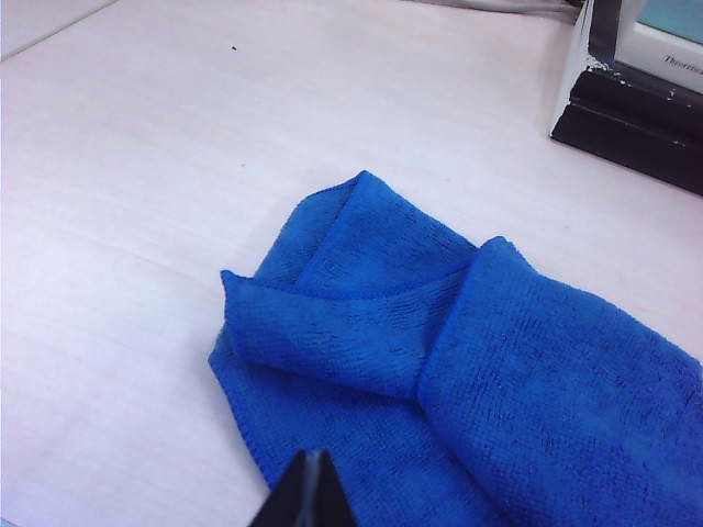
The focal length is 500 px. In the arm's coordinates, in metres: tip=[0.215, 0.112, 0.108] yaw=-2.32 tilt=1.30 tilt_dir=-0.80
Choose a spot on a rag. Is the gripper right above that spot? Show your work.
Rag: pixel (460, 372)
Where the gripper would land: below the picture
Error right in the picture ≈ 0.054 m
Error up in the picture ≈ 0.056 m
Picture right, in the arm's axes = (cos(yaw), sin(yaw)) = (cos(-2.32), sin(-2.32)) = (-0.681, -0.732)
Picture up, in the arm's axes = (-sin(yaw), cos(yaw)) = (0.732, -0.681)
Move = error right × picture right + error up × picture up = 0.054 × (-0.681, -0.732) + 0.056 × (0.732, -0.681) = (0.004, -0.078) m
Goal = tip + move = (0.215, 0.112) + (0.004, -0.078) = (0.219, 0.034) m
Distance to move = √(0.004² + (-0.078)²) = 0.078 m
Lined up (within 0.02 m)? 0.078 ≥ 0.02, so no
